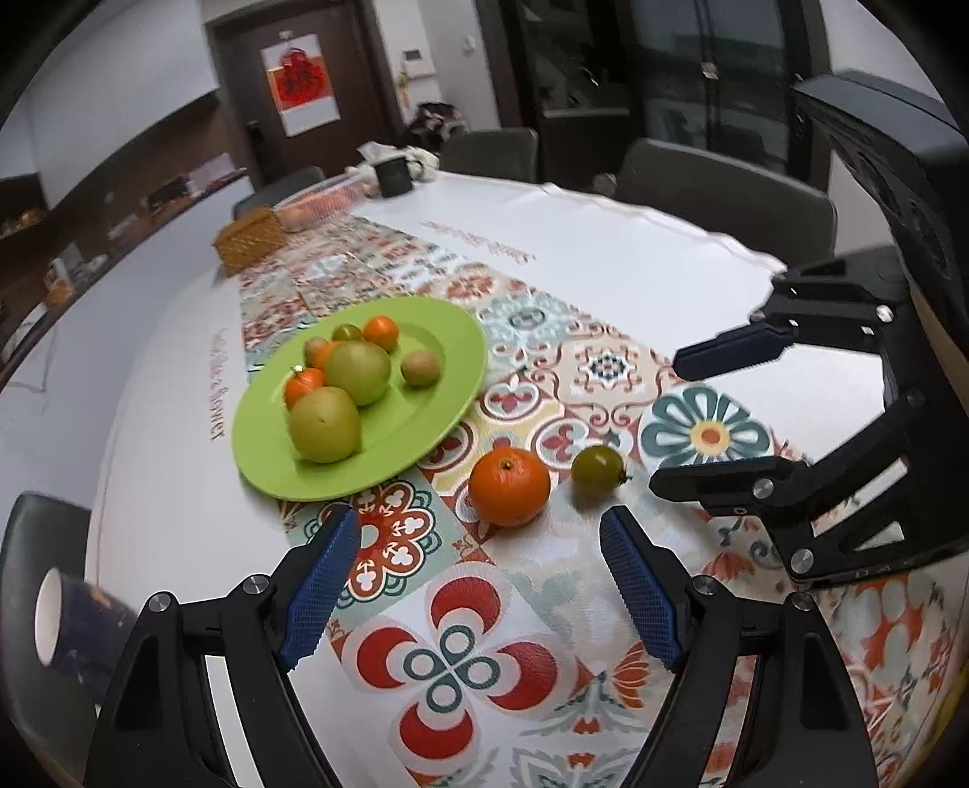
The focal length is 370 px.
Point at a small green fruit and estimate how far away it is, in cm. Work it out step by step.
Pixel: (598, 467)
Edges: (573, 486), (620, 455)
Apparent size = √((620 - 573)² + (486 - 455)²) = 56 px
True size ≈ 3.0 cm
Distance = focal length · true size / apparent size = 370 · 3.0 / 56 = 19.8 cm
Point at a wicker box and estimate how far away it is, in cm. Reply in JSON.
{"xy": [250, 238], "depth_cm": 64.8}
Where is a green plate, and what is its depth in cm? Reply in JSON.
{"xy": [449, 388], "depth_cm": 25.3}
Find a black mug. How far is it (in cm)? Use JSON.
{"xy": [394, 176], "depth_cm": 73.9}
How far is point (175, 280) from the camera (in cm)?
128.7
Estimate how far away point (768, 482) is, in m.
0.086
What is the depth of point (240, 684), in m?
0.045
